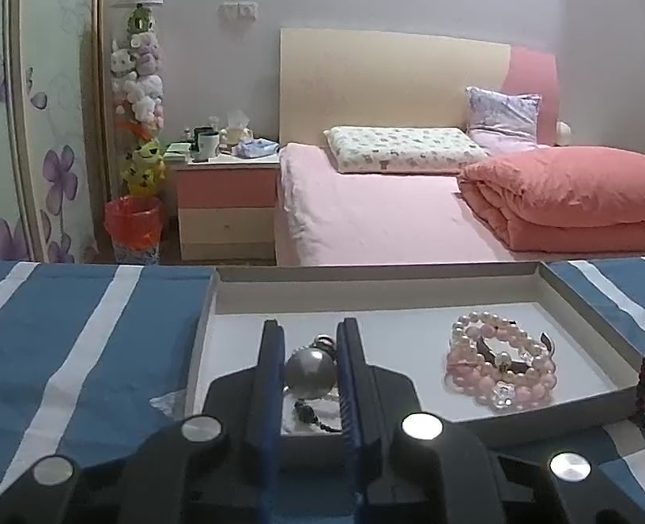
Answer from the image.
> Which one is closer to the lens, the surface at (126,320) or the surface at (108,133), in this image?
the surface at (126,320)
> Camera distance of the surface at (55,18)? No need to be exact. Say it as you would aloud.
one hundred forty-nine centimetres
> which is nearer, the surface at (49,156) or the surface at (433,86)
the surface at (49,156)
